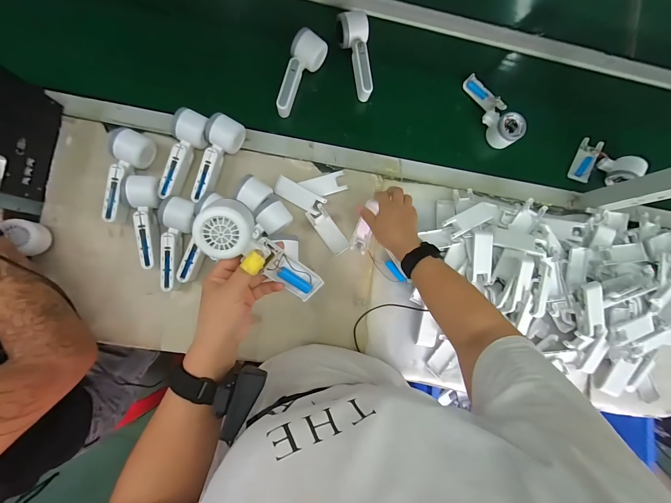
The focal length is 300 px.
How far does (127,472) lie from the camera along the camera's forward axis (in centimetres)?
29.6

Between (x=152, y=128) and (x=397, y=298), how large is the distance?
1.879 ft

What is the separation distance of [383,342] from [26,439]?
2.077 ft

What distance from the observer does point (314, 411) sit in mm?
260

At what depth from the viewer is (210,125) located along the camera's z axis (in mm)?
532

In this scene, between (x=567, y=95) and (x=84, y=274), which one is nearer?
(x=84, y=274)

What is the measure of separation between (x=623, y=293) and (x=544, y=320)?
5.43 inches

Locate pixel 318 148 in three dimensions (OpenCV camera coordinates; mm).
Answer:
(-34, -209, 605)

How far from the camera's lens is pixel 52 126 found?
0.53 m

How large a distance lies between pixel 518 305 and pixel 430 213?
0.23 meters

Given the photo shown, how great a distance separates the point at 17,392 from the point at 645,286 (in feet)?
3.29

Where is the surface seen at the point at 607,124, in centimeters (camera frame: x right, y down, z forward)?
(56.9, -26.5, 62.6)

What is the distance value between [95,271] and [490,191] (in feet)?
2.58

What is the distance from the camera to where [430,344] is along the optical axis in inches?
22.92

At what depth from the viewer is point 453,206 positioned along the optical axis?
600 mm

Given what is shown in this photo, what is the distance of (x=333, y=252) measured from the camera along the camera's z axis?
1.944 ft

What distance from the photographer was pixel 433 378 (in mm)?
588

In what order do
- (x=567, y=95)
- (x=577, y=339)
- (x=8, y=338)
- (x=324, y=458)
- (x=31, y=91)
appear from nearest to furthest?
(x=324, y=458), (x=8, y=338), (x=31, y=91), (x=577, y=339), (x=567, y=95)

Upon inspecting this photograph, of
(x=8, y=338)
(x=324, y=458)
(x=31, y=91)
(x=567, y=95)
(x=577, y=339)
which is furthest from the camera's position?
(x=567, y=95)

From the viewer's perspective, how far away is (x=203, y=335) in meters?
0.32

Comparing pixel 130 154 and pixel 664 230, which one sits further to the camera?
pixel 664 230

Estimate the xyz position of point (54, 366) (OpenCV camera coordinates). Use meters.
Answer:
(-0.390, 0.159, 0.415)
